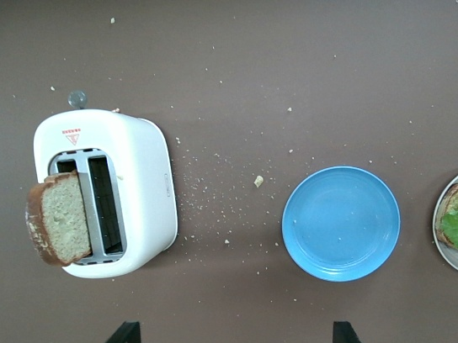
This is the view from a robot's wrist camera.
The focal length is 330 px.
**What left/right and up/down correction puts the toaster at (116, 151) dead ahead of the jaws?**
Roughly 16.8 cm to the left and 10.8 cm up.

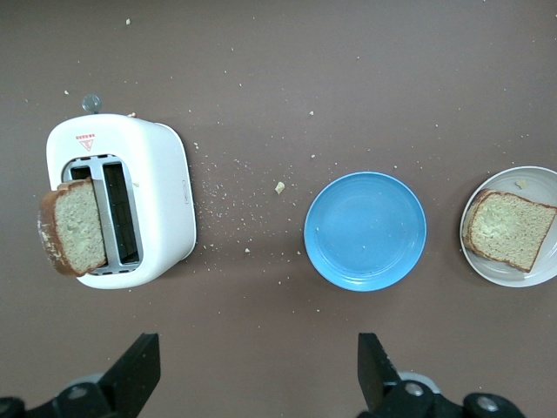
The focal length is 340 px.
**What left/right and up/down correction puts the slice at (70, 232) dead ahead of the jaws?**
Roughly 22.3 cm to the left and 2.2 cm up.

